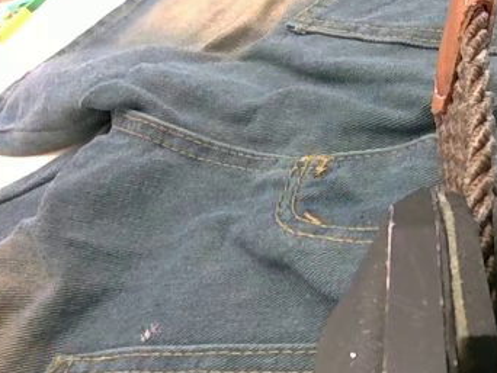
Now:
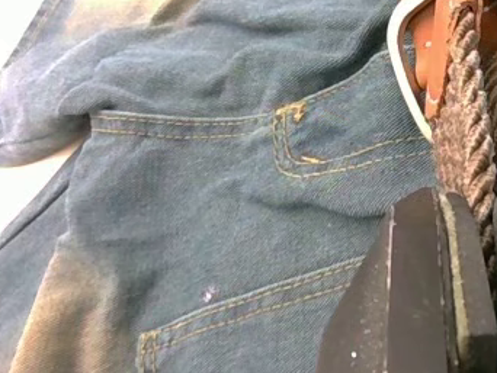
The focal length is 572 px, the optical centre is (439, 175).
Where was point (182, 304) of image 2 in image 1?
[116, 334]
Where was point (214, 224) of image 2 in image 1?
[189, 254]
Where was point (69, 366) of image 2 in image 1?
out of view
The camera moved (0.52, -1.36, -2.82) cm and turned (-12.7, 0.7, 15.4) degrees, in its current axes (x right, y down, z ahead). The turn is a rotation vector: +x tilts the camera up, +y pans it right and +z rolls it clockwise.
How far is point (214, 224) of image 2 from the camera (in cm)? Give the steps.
Match in image 1: (189, 254)
Lens distortion: small
With the camera's turn undone = (189, 254) rotated by (12.7, -0.7, -15.4) degrees = (198, 192)
Disparity in y = 192 − 224 = -32 px
Pixels from centre = 192 − 175 = 17 px
Depth = (focal length × move down − pixels from centre × move ahead) / disparity = (572 × (-1.36) − 17 × (-2.82)) / (-32) = (-777.92 − (-47.94)) / (-32) = -729.98 / (-32) = 22.8 cm
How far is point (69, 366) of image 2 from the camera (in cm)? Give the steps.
Match in image 1: out of view, so can't triangulate
Depth ≈ 23.4 cm
